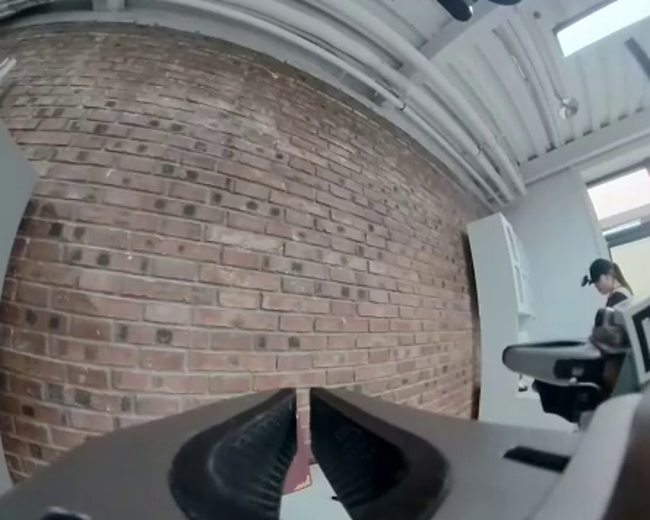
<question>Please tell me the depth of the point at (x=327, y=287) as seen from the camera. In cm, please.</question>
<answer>74.9 centimetres</answer>
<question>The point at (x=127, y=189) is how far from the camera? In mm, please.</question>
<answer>461 millimetres</answer>
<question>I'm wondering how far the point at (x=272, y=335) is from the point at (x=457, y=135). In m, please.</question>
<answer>1.823 metres</answer>
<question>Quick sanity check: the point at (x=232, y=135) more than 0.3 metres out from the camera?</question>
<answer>yes</answer>
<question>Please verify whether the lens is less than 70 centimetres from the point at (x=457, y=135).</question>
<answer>no</answer>
